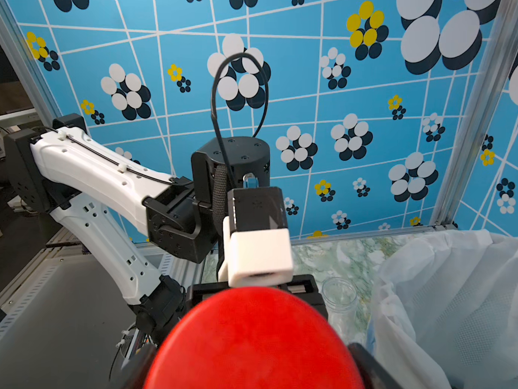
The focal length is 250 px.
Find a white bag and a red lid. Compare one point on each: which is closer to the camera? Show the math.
White bag: pixel (481, 307), depth ≈ 32.7 cm
Red lid: pixel (254, 376), depth ≈ 6.7 cm
Comparison: 6.7 < 32.7
Answer: red lid
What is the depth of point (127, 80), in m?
0.555
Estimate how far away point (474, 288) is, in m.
0.321
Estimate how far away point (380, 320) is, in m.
0.231
